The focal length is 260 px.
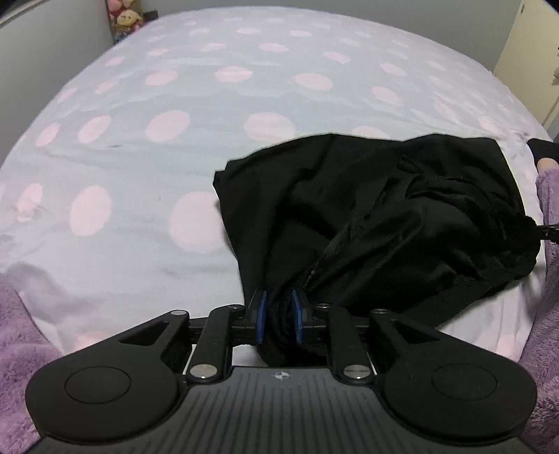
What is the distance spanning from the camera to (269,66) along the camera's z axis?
428 mm

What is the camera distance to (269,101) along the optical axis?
361 millimetres

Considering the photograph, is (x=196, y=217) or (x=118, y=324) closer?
(x=118, y=324)

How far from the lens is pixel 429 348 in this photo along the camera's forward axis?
0.062 metres

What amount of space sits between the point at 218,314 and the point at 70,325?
8.44 inches

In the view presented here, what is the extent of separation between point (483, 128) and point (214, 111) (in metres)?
0.560

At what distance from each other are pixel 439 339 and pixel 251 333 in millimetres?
69

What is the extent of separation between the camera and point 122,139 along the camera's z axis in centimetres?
30.7

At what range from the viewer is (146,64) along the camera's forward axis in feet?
1.444

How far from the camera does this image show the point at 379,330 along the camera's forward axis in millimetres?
81

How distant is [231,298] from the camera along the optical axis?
0.212m

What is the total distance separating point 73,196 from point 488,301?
0.516m

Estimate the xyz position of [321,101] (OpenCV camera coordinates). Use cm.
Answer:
(6.3, -20.8, 37.1)

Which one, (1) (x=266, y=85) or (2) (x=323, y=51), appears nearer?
(1) (x=266, y=85)

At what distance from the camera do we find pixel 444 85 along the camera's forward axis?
1.610ft

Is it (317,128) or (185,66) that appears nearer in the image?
(317,128)

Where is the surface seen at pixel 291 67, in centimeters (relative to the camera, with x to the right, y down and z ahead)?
(1.8, -32.2, 43.0)

